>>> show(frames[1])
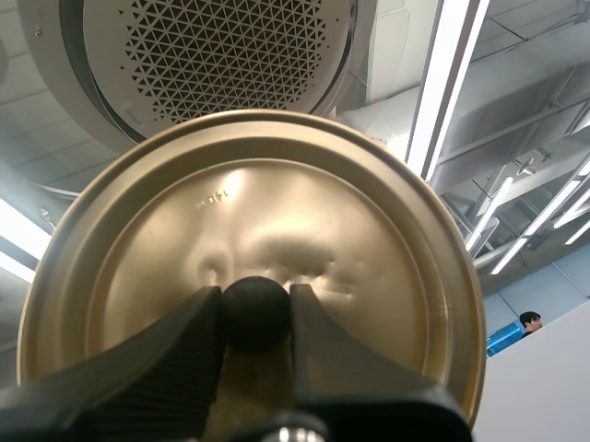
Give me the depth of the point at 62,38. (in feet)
3.0

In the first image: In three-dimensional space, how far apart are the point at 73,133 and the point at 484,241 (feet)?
14.0

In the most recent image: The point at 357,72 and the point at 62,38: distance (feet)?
3.1

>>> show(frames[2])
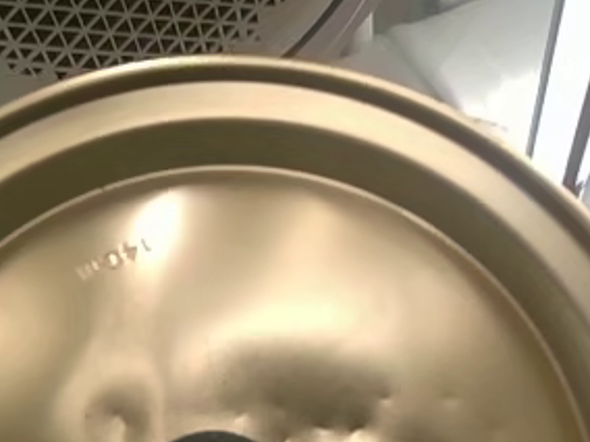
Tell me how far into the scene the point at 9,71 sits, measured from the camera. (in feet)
4.0

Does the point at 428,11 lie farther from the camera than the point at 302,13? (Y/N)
Y

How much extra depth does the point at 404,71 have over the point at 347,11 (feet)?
2.6

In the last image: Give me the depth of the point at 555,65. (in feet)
5.9

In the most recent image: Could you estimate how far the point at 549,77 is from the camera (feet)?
6.1

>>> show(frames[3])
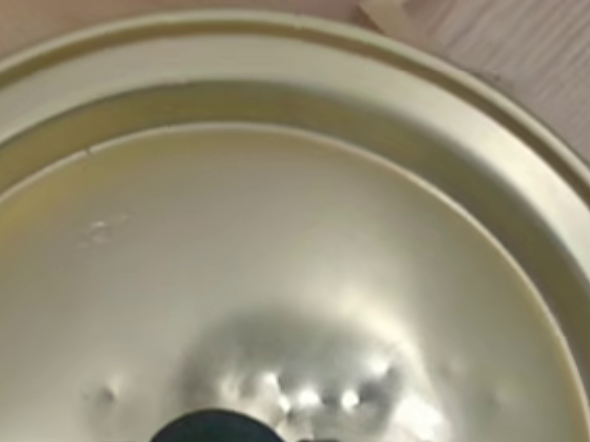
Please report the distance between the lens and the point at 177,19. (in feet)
0.5

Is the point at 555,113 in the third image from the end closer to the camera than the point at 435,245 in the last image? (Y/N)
N

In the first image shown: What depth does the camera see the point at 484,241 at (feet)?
14.1

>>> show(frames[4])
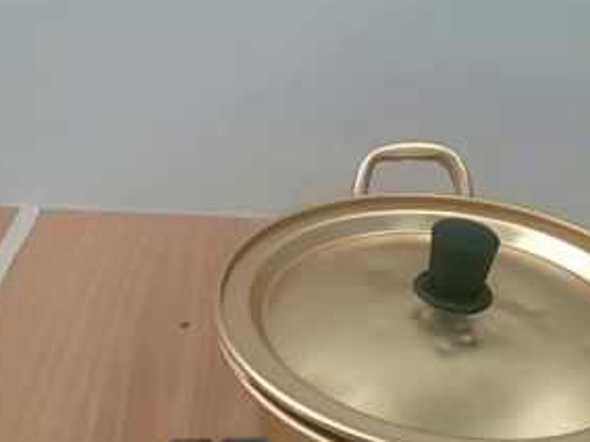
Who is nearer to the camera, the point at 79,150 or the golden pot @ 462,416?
golden pot @ 462,416

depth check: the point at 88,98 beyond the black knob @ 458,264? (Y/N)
Y

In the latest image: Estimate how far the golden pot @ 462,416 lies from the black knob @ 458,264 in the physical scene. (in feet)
0.2

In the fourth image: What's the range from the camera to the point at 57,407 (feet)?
1.1

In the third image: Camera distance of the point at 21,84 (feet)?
0.5

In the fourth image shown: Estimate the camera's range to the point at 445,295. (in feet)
0.9

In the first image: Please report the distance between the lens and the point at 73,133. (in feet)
7.5

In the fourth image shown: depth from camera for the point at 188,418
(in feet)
1.1

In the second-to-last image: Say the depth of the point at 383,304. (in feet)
0.5

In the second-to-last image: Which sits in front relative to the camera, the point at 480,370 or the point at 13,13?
point at 480,370

